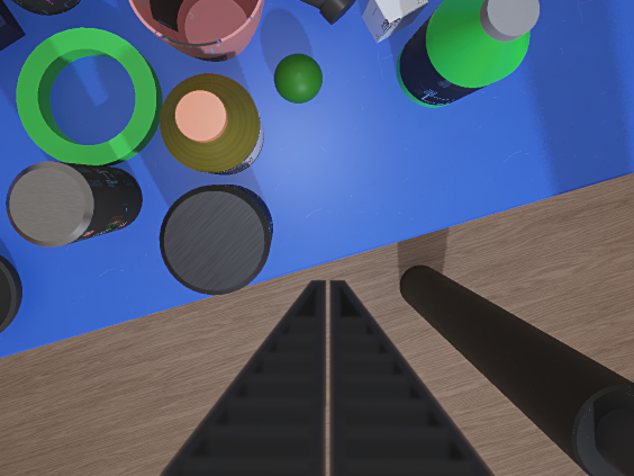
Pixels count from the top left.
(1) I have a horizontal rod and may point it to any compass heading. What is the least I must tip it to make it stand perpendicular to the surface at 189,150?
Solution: 36 degrees
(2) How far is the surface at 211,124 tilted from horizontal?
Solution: 0 degrees
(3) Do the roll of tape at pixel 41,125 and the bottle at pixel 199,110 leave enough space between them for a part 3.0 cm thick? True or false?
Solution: false
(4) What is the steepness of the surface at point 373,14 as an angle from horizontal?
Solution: 90 degrees
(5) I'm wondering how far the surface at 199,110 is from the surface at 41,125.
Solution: 18.4 cm
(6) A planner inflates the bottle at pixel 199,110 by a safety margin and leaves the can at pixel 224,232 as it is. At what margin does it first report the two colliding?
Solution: 0.8 cm
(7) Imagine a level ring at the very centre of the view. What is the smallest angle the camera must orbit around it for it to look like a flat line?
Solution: 84 degrees
